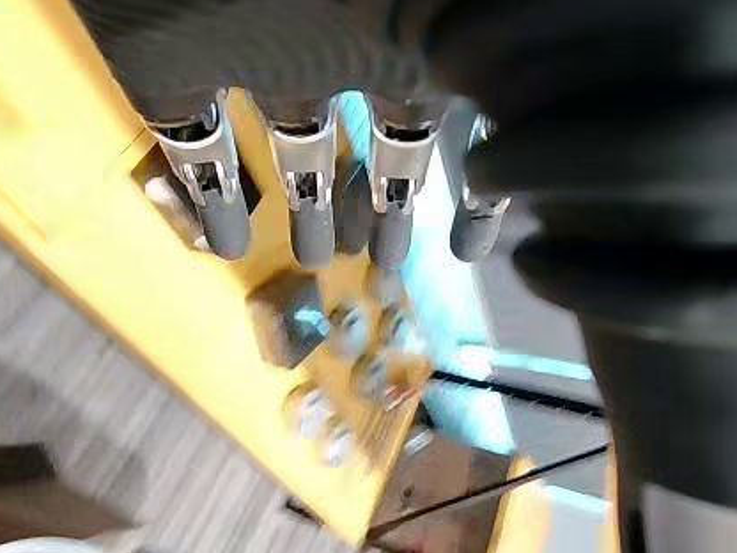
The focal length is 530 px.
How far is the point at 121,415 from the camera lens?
0.765 metres

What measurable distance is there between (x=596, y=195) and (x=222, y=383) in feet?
2.105

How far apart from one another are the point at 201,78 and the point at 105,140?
46.3 centimetres

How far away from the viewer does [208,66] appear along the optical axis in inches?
3.41

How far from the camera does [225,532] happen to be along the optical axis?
96.8cm

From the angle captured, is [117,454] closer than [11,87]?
No

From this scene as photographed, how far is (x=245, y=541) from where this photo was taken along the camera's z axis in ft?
3.341

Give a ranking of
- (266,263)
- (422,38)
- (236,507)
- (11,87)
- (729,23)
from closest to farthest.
1. (729,23)
2. (422,38)
3. (11,87)
4. (266,263)
5. (236,507)

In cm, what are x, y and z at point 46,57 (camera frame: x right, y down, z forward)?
(-25.7, -17.2, 44.2)

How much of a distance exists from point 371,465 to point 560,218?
3.204 feet

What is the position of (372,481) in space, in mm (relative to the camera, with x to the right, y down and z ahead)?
(9, 393, 988)

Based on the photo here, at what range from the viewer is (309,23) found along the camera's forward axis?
0.075 metres

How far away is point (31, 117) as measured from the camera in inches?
17.17

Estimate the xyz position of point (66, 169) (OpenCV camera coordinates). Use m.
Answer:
(-0.260, -0.090, 0.465)

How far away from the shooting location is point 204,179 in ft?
0.450

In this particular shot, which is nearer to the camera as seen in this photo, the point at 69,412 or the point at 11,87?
the point at 11,87

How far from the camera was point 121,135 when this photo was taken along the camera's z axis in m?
0.505

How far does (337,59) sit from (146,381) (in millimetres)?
806

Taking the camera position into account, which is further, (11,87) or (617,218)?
(11,87)

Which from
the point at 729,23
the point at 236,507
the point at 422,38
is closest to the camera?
the point at 729,23

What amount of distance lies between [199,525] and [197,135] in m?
0.959

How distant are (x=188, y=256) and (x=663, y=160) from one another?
576 mm

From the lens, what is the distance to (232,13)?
7.5 centimetres
